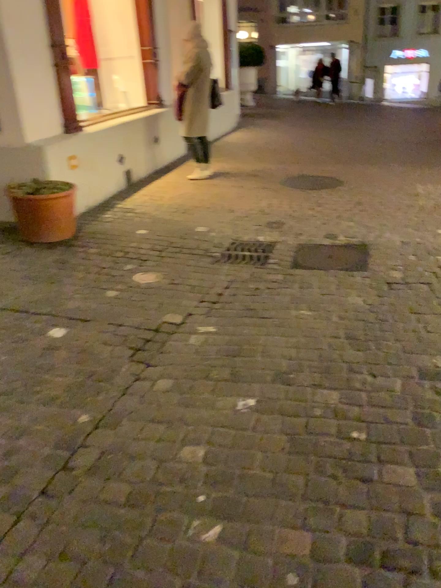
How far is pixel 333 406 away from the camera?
1.93 meters

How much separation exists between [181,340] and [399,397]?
3.58ft

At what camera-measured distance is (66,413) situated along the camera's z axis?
1.99 m

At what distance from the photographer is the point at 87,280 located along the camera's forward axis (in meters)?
3.21

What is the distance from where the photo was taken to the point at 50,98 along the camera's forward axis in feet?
14.0

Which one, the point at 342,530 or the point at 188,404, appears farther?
the point at 188,404

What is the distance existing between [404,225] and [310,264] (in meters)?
1.27

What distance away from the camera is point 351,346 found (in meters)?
2.33

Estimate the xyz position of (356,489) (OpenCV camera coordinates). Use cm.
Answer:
(44, 64, 154)

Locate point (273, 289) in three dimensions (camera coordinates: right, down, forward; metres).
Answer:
(0.34, 0.01, 3.02)

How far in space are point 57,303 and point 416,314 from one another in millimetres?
2060

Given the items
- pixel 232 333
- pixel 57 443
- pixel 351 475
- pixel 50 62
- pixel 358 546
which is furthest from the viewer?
pixel 50 62

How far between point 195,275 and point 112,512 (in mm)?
1915

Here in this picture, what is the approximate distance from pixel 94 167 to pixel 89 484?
352 cm

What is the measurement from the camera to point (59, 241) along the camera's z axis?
3.89 metres

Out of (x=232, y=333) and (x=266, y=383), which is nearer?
(x=266, y=383)

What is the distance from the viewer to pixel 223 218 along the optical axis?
437cm

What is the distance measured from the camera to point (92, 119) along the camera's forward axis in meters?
4.69

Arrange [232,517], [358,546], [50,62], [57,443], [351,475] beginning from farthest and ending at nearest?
[50,62] > [57,443] > [351,475] > [232,517] > [358,546]

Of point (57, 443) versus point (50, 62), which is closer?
point (57, 443)

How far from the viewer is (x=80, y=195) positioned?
4375 mm

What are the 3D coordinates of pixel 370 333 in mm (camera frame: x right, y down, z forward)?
(759, 230, 2441)

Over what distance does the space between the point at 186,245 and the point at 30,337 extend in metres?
1.57
